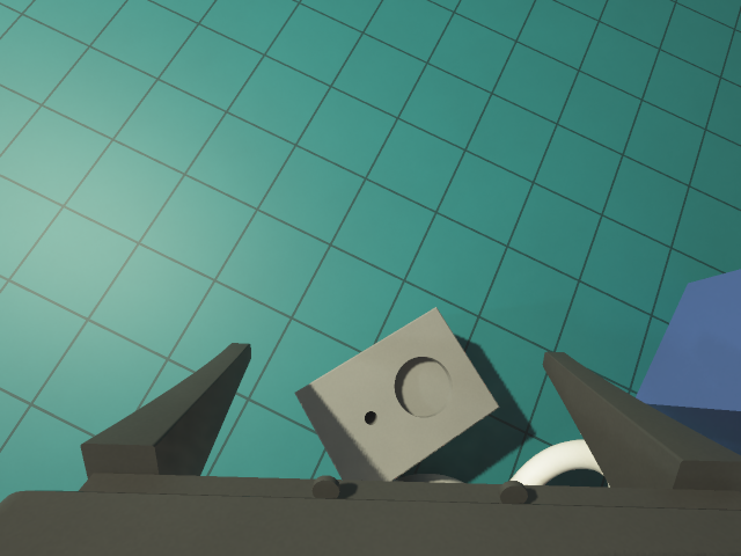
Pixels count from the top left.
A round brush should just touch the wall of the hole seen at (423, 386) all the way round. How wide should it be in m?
0.023 m

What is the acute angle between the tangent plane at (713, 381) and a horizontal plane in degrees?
90°

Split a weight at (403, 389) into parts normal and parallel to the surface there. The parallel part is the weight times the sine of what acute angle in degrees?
0°

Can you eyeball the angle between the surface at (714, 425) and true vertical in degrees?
0°

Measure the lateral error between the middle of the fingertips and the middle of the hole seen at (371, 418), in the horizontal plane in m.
0.024 m

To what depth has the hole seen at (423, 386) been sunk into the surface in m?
0.005 m

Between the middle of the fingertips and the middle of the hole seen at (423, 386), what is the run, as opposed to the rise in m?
0.017 m

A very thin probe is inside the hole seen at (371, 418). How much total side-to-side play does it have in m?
0.005 m

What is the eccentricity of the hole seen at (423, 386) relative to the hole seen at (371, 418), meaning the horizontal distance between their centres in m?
0.024 m

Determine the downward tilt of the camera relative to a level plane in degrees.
75°

